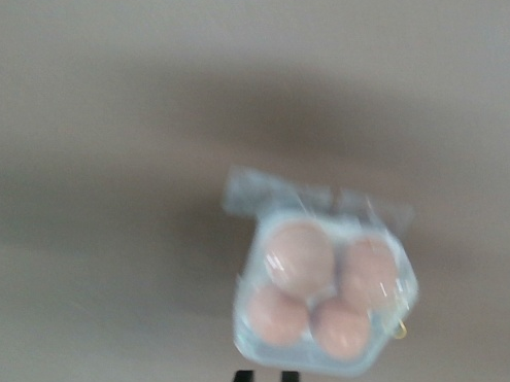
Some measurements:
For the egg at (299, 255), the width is 44mm.
